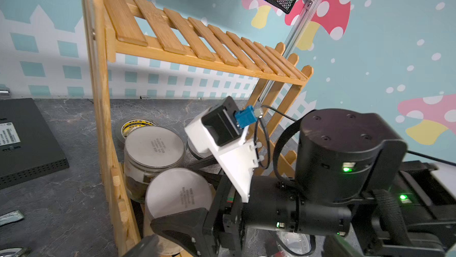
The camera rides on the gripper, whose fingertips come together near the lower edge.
Prompt: In the left-right direction, how far is the white-lidded jar at 153,148 from the fingers?
1. left: 13 cm 2. right: 13 cm
Response: 1. left: 13 cm

Prompt: Tool tip moves 9 cm along its heading. Still short of the white-lidded jar at 153,148 afterwards?
1. Yes 2. No
Response: 1. Yes

